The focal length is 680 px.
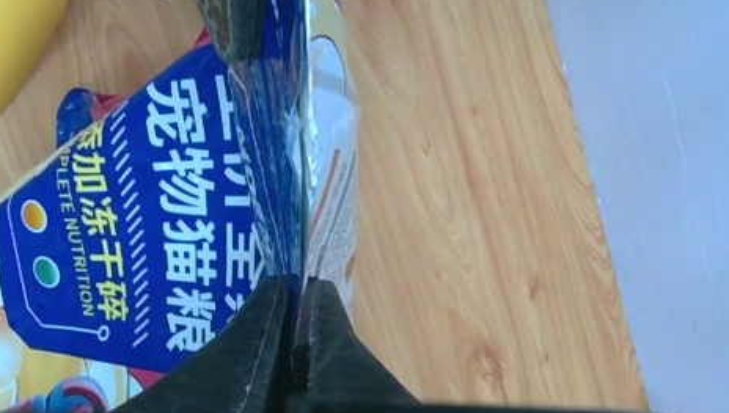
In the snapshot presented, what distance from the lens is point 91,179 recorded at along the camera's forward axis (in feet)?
0.68

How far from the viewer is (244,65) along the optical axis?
0.13m

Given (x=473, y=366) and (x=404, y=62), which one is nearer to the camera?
(x=404, y=62)

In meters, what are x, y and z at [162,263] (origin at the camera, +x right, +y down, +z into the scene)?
(-0.062, 0.017, 0.203)

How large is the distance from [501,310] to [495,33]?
0.21 m

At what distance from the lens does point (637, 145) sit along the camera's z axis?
0.53 metres

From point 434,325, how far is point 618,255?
18.9cm

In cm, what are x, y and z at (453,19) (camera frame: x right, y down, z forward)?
(6.4, -13.6, 50.0)

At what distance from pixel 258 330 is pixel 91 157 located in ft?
0.40

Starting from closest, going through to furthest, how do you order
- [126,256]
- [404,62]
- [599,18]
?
[126,256], [404,62], [599,18]

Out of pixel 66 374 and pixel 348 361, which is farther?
pixel 66 374

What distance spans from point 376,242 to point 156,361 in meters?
0.28

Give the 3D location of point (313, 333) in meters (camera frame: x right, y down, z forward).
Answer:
(-0.008, 0.021, 0.109)

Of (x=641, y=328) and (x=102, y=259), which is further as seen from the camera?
(x=641, y=328)

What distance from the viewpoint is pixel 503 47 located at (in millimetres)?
525

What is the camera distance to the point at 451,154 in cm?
50.1

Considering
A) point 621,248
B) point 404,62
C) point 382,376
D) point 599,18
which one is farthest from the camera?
point 621,248

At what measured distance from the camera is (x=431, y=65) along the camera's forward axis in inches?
19.31

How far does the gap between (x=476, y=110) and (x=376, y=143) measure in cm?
9.2

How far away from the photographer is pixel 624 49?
1.657ft

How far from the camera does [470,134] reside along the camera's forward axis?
0.51 metres

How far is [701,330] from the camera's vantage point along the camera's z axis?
1.777ft
